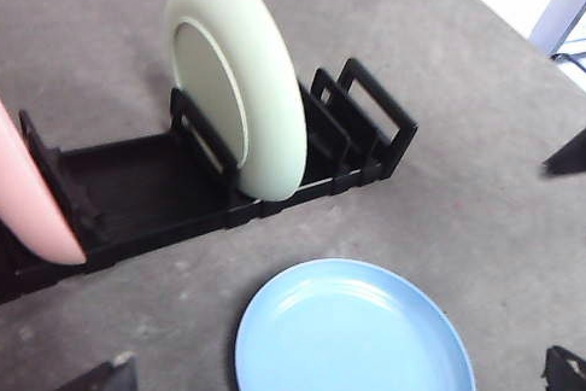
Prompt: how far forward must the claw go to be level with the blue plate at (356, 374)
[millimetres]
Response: Something like 278 mm.

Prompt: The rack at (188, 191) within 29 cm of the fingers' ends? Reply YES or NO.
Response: NO.

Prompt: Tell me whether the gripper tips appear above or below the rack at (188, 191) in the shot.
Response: The gripper tips appear below the rack at (188, 191) in the shot.

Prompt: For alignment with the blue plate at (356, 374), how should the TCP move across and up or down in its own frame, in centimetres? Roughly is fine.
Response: Shift 1 cm to the right and 20 cm down.

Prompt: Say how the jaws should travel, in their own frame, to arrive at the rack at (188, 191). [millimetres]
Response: In the end effector's own frame, reaching the rack at (188, 191) takes a move of 144 mm to the left, 69 mm down and 386 mm forward.

